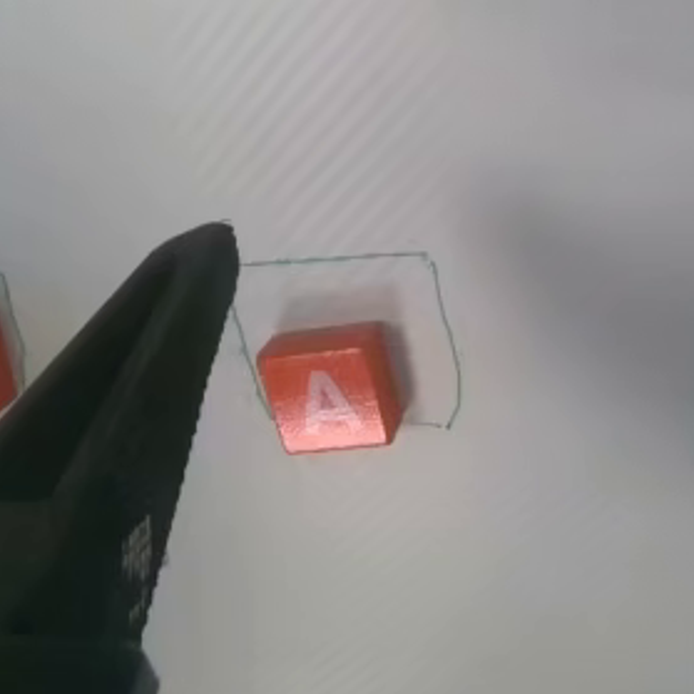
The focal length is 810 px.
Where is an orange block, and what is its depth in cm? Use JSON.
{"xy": [329, 384], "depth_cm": 20.3}
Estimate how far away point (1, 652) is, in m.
0.061
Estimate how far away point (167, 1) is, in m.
0.188
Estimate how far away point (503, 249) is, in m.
0.199
